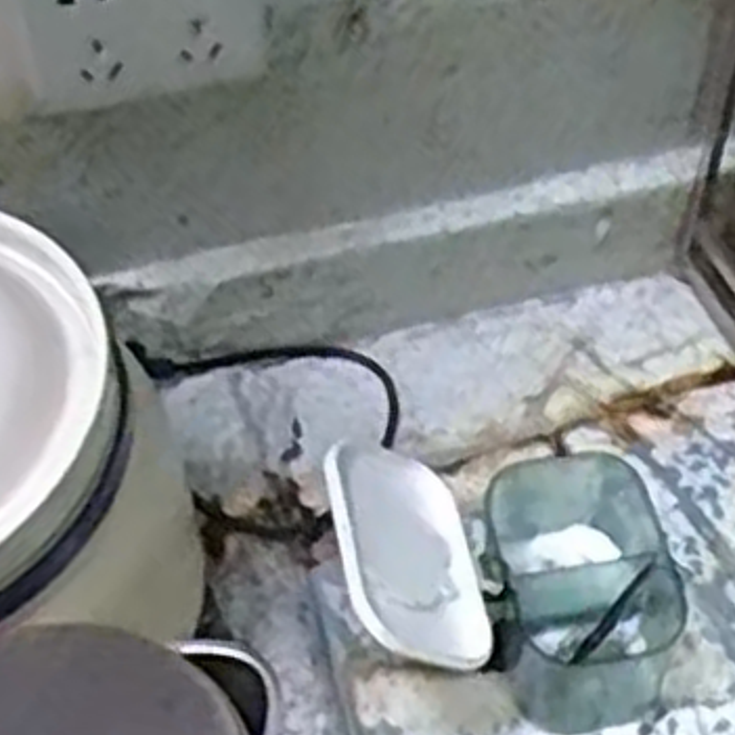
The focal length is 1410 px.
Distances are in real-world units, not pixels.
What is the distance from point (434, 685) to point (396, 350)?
21.5 cm

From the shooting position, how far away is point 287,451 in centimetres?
79.8

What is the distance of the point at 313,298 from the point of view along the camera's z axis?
809mm

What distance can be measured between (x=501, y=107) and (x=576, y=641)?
28.9 centimetres

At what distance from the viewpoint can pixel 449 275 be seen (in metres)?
0.823

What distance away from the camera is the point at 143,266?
0.778 m

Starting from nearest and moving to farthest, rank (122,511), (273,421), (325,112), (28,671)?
(28,671) < (122,511) < (325,112) < (273,421)

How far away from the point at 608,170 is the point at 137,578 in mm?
386

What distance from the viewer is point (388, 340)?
2.777 feet

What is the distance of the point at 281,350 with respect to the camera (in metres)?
0.837

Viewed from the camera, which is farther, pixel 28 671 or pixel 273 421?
pixel 273 421

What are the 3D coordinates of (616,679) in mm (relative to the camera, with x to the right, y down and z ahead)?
(125, 157, 702)

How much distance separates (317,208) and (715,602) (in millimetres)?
306

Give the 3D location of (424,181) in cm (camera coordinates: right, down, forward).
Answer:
(3.2, -10.6, 79.5)

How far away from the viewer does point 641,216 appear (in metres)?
0.834

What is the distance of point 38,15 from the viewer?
61.3cm

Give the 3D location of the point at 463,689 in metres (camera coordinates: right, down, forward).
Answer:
(0.049, 0.162, 0.710)

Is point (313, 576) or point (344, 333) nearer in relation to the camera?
point (313, 576)

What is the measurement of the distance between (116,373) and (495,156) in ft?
0.992

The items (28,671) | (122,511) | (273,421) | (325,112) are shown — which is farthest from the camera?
(273,421)

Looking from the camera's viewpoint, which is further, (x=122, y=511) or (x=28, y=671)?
(x=122, y=511)

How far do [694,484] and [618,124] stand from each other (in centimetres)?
21.0

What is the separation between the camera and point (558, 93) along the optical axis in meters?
0.768
